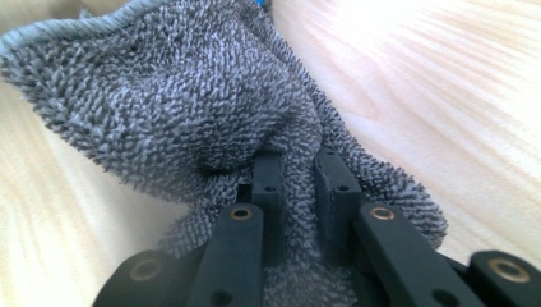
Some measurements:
- the grey terry cloth seen at [172, 96] observed depth: 3.2 inches
- pixel [314, 60] observed depth: 6.1 inches
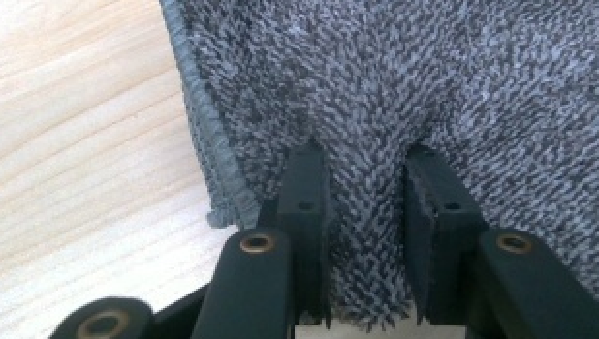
- the grey shaggy cloth seen at [452, 64] observed depth: 4.0 inches
- pixel [200, 173] observed depth: 6.3 inches
